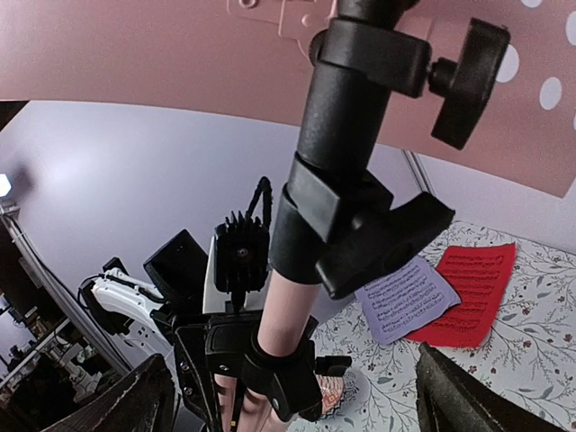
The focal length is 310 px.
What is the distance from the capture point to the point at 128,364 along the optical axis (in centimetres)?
72.5

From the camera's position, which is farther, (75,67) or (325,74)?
(75,67)

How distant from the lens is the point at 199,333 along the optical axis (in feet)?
0.630

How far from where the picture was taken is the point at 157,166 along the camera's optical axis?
0.686 m

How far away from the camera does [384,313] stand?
0.666m

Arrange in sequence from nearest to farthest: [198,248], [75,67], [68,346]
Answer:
1. [75,67]
2. [198,248]
3. [68,346]

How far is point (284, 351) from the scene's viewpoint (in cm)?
12.2

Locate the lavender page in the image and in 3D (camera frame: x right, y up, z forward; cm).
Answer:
[406,300], at (27.5, -20.1, 66.8)

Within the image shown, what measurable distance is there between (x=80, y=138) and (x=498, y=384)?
997 millimetres

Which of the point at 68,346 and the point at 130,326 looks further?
the point at 68,346

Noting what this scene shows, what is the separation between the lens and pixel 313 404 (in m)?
0.119

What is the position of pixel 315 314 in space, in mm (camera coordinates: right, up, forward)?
(74, -280, 827)

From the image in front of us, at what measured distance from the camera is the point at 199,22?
9.9cm

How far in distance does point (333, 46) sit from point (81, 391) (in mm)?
1586

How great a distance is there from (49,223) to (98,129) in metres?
0.285

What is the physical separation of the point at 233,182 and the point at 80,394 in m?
1.252

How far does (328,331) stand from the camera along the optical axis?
0.732m

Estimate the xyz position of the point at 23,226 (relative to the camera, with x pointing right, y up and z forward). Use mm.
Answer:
(-720, -32, 617)

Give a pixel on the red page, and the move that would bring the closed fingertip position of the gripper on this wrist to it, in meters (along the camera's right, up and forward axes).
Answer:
[467,292], offset (0.377, -0.114, 0.469)
